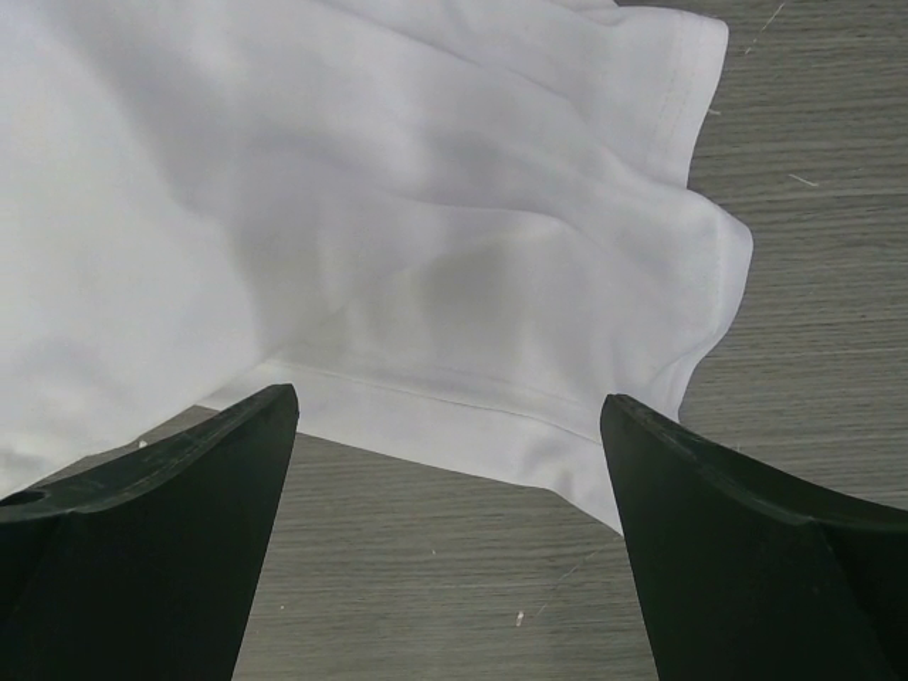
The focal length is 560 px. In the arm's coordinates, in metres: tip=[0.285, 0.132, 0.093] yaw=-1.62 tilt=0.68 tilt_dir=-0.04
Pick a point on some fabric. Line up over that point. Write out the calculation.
Fabric: pixel (412, 212)
Where the gripper would land: (450, 346)
Offset right in the picture ≈ -0.016 m
Offset up in the picture ≈ 0.052 m
Picture right, in the arm's axes = (cos(yaw), sin(yaw)) = (cos(-1.62), sin(-1.62)) = (-0.049, -0.999)
Picture up, in the arm's axes = (-sin(yaw), cos(yaw)) = (0.999, -0.049)
Move = offset right · picture right + offset up · picture up = -0.016 · (-0.049, -0.999) + 0.052 · (0.999, -0.049) = (0.053, 0.013) m
New position = tip + move = (0.285, 0.132) + (0.053, 0.013) = (0.338, 0.145) m
Length of the move = √(0.053² + 0.013²) = 0.055 m
Already lined up (within 0.02 m)? 0.055 ≥ 0.02, so no
